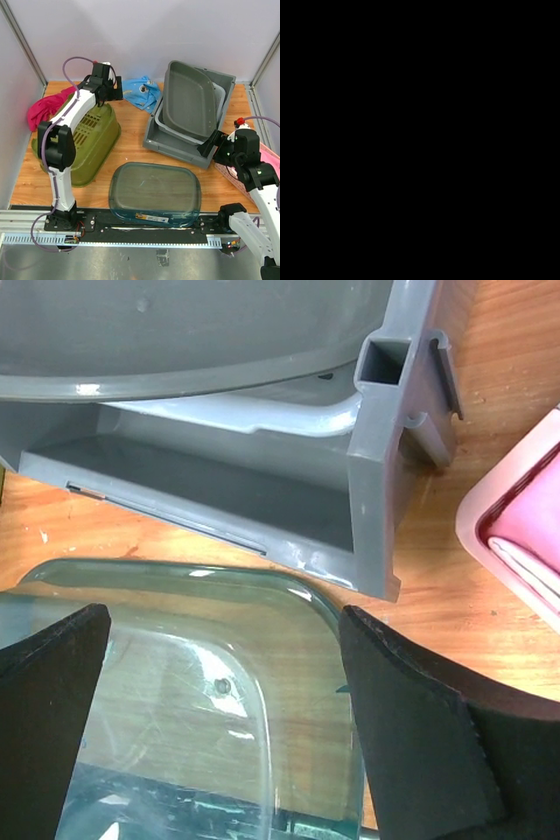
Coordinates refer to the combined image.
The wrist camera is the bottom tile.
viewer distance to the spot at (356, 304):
0.22 m
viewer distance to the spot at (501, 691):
0.08 m
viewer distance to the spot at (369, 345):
0.14 m
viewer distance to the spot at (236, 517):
0.26 m
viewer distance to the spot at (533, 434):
0.20 m
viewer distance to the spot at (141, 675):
0.30 m
